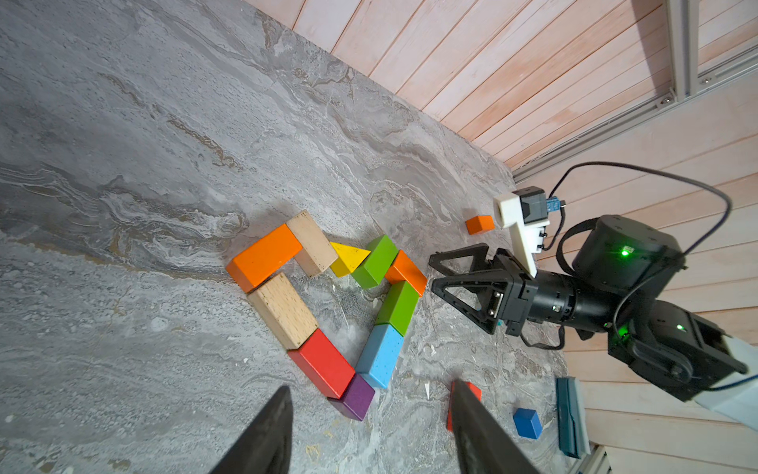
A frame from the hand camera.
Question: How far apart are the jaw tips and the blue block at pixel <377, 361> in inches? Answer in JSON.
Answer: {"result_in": 7.7}

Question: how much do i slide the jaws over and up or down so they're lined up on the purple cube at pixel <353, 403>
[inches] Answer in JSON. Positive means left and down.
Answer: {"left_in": 0.7, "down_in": 6.0}

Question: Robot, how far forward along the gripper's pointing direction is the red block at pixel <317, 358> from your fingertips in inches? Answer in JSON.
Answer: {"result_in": 4.3}

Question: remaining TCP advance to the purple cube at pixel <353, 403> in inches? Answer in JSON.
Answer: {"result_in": 3.8}

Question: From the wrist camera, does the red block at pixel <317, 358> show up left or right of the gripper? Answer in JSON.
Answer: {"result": "left"}

